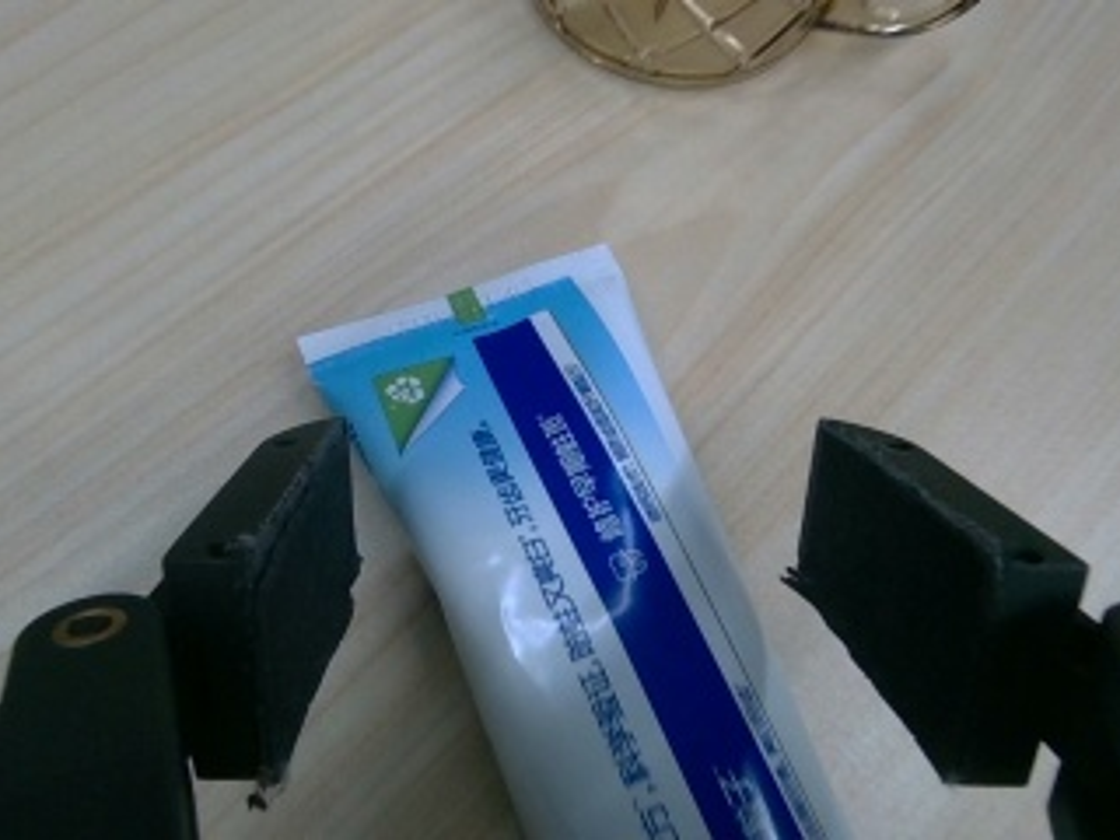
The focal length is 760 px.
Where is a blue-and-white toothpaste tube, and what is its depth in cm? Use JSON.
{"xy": [495, 390], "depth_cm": 12.2}
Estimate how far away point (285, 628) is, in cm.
7.4
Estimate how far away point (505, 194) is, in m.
0.155
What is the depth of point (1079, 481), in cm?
14.1
